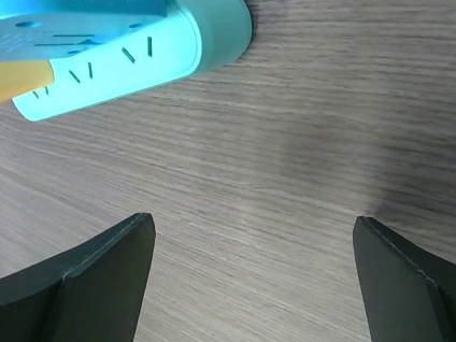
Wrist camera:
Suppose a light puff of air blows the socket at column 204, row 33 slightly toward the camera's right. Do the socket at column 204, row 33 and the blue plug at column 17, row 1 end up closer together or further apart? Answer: further apart
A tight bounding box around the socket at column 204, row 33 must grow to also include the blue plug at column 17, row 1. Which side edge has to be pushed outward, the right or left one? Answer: left
